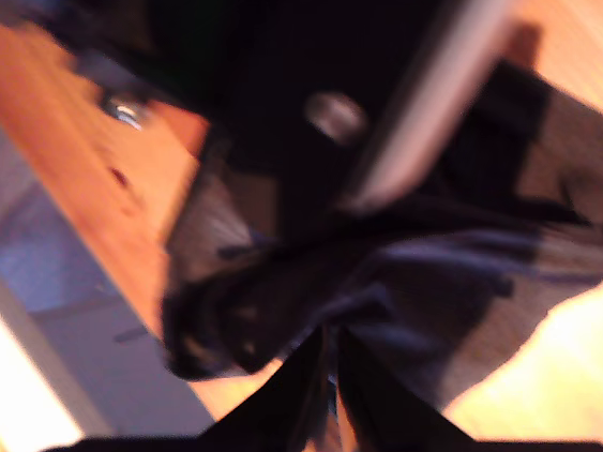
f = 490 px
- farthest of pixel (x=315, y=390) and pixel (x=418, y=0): pixel (x=315, y=390)
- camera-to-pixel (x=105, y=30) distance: 109 mm
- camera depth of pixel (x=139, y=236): 290 mm
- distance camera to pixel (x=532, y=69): 217 mm
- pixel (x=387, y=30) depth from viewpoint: 74 mm
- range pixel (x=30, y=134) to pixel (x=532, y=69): 285 mm
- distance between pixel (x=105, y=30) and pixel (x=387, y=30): 67 mm
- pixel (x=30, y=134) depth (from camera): 309 mm
